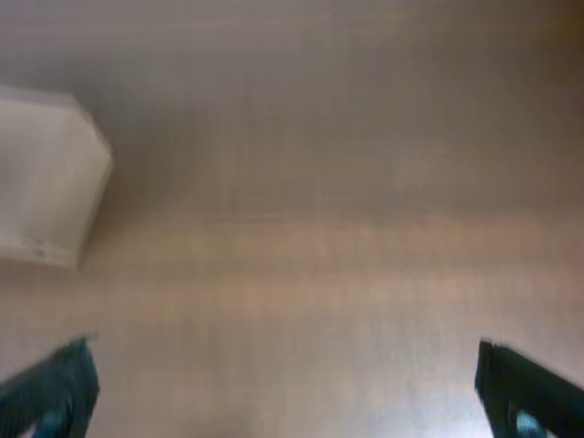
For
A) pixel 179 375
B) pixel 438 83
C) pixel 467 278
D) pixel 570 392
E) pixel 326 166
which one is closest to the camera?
pixel 570 392

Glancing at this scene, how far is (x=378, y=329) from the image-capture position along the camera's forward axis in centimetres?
39.9

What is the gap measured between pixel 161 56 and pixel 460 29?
41.1cm

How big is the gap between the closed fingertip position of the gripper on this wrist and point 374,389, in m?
0.322

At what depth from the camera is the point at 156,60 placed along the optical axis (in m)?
0.508

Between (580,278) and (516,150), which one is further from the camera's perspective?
(516,150)

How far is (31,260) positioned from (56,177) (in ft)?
0.373

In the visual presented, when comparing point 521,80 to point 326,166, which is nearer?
point 326,166

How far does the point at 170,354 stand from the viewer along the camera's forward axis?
15.11 inches

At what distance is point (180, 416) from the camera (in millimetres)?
365

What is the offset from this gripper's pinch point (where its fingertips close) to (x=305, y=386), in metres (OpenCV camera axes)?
(0.014, 0.126, 0.283)

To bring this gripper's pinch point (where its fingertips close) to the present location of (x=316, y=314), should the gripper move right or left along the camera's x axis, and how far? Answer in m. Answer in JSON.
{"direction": "right", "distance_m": 0.026}

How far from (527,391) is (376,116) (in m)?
0.448

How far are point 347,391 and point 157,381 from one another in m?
0.182

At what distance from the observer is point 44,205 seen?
34.5 centimetres

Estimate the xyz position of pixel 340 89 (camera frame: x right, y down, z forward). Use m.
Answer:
(0.061, -0.165, 0.502)

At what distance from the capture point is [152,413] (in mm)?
365

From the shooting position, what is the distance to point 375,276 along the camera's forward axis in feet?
1.372

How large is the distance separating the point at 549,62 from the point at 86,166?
59.8cm

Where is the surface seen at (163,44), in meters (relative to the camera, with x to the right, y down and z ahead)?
(-0.170, -0.231, 0.518)

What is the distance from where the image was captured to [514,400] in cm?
8.0

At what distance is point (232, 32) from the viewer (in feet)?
1.737

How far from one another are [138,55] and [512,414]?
0.556 meters

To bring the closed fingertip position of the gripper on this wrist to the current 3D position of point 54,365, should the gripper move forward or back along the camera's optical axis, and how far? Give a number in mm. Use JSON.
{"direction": "back", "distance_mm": 18}

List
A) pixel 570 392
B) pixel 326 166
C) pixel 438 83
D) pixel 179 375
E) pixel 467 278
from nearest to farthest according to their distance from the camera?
pixel 570 392 < pixel 179 375 < pixel 467 278 < pixel 326 166 < pixel 438 83

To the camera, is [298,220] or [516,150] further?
[516,150]

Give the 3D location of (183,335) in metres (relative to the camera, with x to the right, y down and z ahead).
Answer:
(-0.108, 0.115, 0.391)
